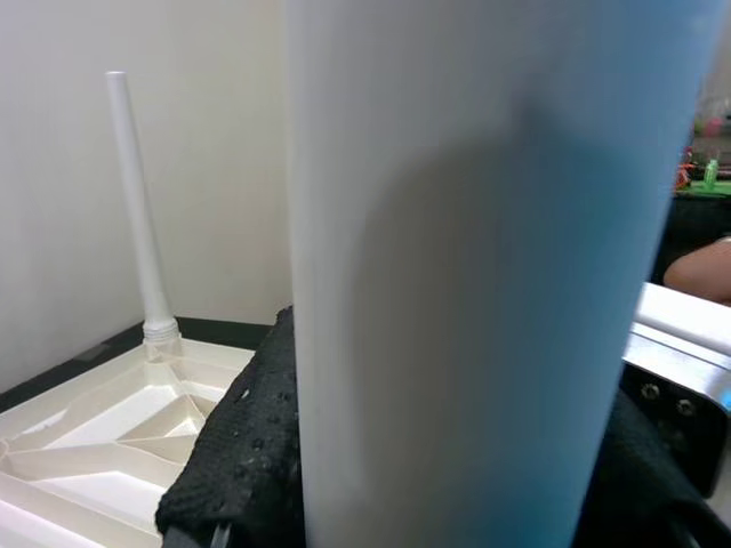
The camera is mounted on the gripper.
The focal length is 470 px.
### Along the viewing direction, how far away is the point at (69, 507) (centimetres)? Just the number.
40.2

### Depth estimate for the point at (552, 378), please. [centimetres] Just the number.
6.1

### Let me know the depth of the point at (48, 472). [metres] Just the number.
0.447

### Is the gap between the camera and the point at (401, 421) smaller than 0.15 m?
Yes

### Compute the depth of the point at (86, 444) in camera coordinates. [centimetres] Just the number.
47.2

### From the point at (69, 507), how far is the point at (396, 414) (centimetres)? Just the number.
46.9

